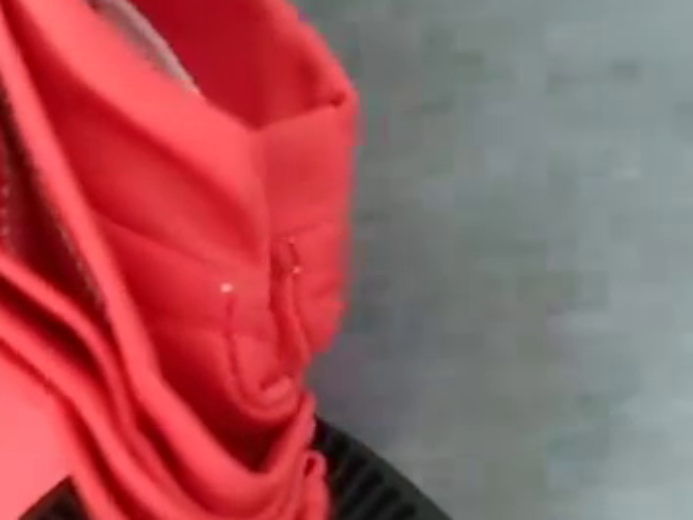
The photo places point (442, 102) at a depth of 18.6 cm.
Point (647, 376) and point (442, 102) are 7.0 cm apart.
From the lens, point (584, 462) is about 18.5 cm away.
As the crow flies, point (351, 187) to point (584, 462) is 7.5 cm.
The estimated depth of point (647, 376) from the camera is 18.3 cm.
